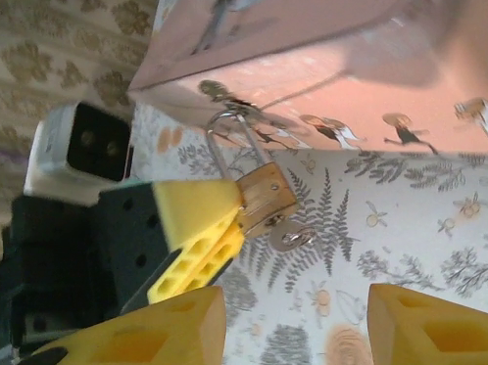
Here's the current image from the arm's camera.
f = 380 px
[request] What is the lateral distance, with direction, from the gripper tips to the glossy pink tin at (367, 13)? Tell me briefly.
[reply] Maybe 1in to the right.
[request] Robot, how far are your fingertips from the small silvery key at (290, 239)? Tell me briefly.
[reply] Looks like 3in.
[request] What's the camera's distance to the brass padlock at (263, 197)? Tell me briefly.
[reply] Looks like 7in.
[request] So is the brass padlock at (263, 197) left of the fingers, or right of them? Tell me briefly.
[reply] I'm going with left.
